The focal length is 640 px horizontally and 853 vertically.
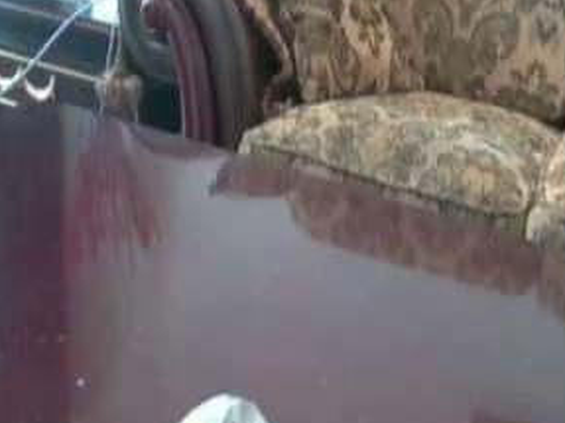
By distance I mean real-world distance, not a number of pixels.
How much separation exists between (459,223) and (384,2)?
1081 mm

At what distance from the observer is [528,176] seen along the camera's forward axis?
3.869 ft

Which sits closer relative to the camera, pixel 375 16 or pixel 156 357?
pixel 156 357

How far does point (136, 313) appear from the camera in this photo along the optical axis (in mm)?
477

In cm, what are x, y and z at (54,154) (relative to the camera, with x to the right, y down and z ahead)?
(-26.1, -4.8, 74.5)

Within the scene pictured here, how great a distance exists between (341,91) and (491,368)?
0.96 m

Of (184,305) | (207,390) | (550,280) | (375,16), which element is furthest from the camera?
(375,16)

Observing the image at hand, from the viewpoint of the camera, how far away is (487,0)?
161.2 centimetres

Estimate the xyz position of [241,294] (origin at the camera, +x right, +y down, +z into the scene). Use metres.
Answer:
(-0.033, 0.051, 0.520)

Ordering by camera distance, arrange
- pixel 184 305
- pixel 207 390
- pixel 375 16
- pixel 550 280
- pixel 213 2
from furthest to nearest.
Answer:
pixel 375 16 > pixel 213 2 > pixel 550 280 > pixel 184 305 > pixel 207 390

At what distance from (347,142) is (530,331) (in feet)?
2.28

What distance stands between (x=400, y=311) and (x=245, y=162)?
12.81 inches

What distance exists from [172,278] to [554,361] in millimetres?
308

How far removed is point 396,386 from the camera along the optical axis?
43.4cm

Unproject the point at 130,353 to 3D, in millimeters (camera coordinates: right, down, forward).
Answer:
(-103, 72, 432)

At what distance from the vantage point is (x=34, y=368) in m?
0.40

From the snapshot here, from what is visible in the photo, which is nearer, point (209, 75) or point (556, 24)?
point (209, 75)

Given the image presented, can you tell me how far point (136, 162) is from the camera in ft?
2.49

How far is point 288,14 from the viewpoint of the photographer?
136.4 centimetres

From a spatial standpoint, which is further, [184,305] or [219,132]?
[219,132]

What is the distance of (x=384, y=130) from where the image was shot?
1.22 m

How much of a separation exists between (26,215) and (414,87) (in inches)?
46.65

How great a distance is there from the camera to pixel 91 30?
5.002 feet
